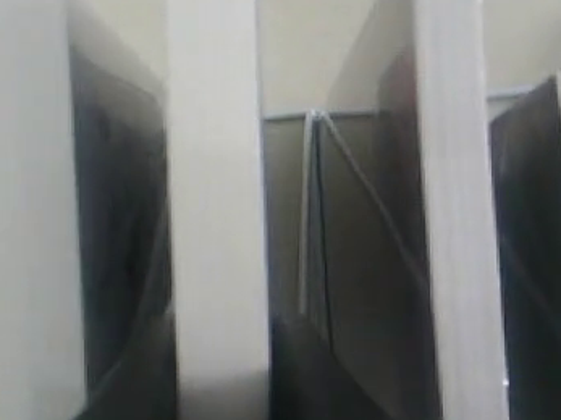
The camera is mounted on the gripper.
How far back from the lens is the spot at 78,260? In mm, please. 145 mm
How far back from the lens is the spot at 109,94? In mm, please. 171 mm
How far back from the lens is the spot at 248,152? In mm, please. 102 mm
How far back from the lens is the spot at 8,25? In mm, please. 147 mm
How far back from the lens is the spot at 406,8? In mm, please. 146 mm
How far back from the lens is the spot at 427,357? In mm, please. 142 mm
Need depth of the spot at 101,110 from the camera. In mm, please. 165 mm
